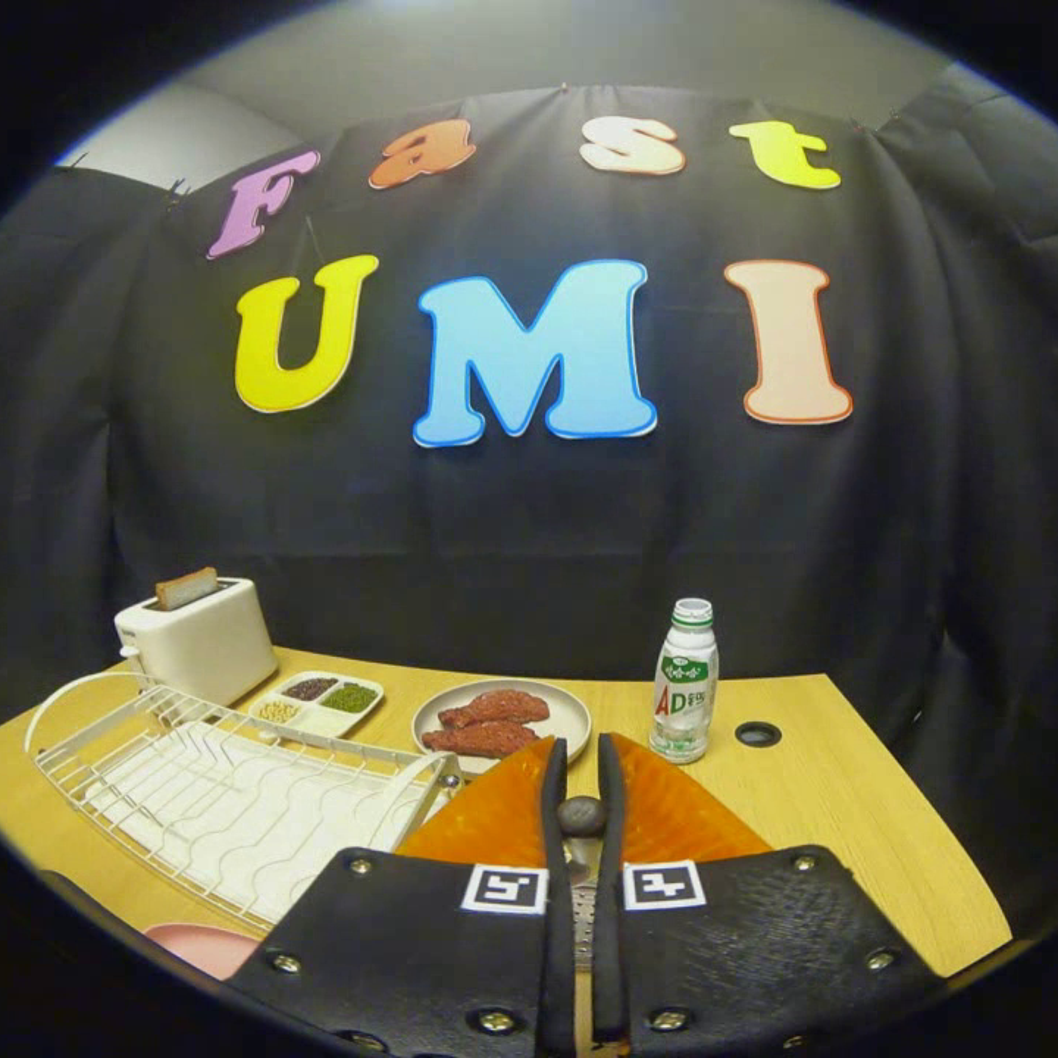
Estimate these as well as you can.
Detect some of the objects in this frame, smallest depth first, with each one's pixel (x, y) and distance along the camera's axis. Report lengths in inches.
white bottle: [686, 672]; 15.6 in
white toaster: [216, 647]; 18.1 in
white divided food tray: [310, 717]; 18.4 in
round white plate: [569, 719]; 19.9 in
colorful letter cutout: [795, 385]; 22.2 in
colorful letter cutout: [582, 331]; 22.6 in
colorful letter cutout: [262, 384]; 24.5 in

